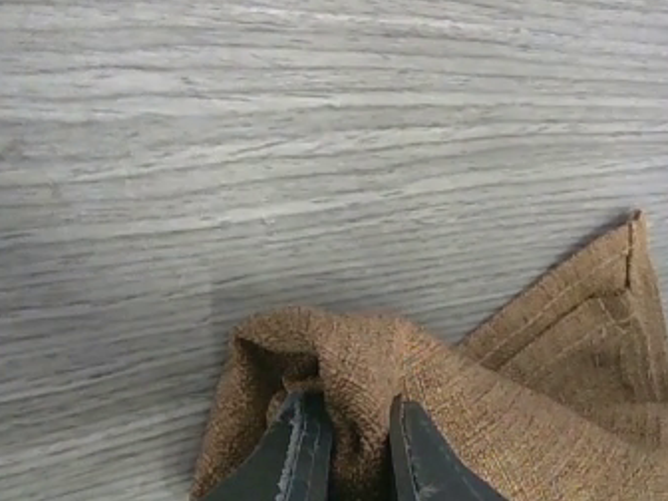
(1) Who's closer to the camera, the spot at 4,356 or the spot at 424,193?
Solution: The spot at 4,356
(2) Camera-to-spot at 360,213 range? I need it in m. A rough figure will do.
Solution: ~0.17 m
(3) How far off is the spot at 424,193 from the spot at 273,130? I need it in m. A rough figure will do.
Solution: ~0.04 m
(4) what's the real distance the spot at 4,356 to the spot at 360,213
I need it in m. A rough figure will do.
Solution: ~0.08 m
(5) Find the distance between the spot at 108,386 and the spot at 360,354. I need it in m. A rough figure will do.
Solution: ~0.05 m
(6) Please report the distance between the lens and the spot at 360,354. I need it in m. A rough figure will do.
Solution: ~0.15 m
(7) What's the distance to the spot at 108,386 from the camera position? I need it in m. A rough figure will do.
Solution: ~0.14 m
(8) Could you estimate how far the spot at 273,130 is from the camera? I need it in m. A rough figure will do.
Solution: ~0.15 m
